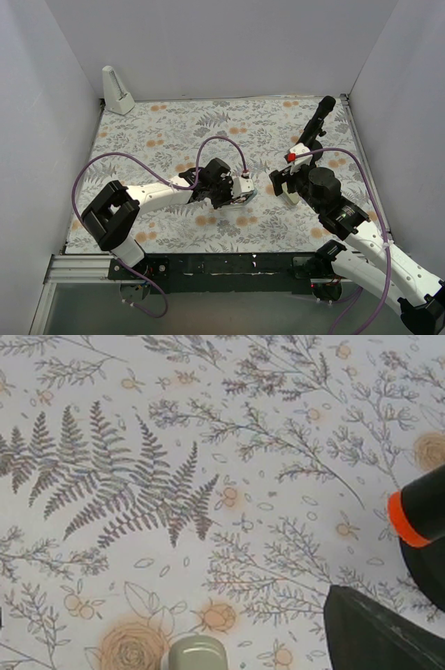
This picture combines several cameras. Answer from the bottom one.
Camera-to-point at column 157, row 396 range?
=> 41.5 centimeters
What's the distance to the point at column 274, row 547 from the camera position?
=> 38.6 centimeters
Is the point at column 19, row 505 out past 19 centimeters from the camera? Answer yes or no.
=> yes
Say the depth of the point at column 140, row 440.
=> 39.7 centimeters
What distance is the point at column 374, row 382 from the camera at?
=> 46.5 centimeters
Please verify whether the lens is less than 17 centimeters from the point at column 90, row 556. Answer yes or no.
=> no
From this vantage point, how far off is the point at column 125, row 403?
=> 40.7 centimeters
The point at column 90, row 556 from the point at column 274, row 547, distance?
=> 11.7 centimeters
